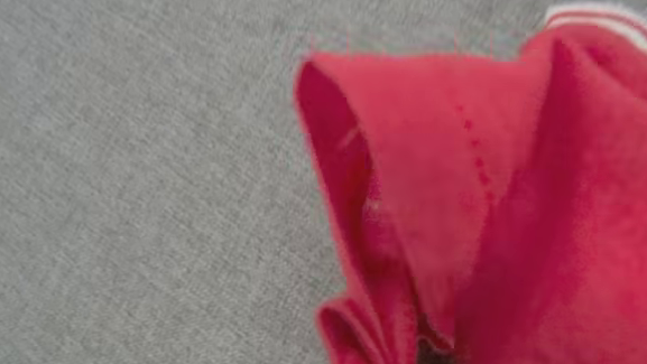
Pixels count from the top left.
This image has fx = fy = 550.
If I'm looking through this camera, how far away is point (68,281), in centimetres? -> Around 14.8 cm
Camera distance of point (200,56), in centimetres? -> Around 14.5 cm
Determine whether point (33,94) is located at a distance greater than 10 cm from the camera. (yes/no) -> Yes
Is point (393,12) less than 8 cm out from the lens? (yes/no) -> No
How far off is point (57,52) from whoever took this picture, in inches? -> Around 6.2 in
